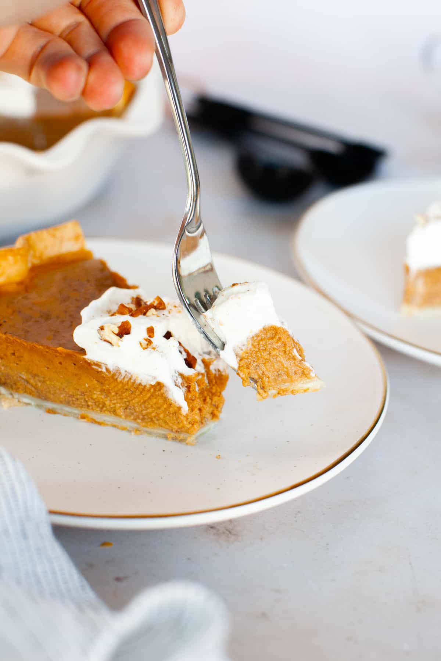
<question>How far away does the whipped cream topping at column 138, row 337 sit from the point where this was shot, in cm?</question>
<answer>The depth is 40.9cm.</answer>
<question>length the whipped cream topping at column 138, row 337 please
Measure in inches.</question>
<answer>close to 2.5in</answer>
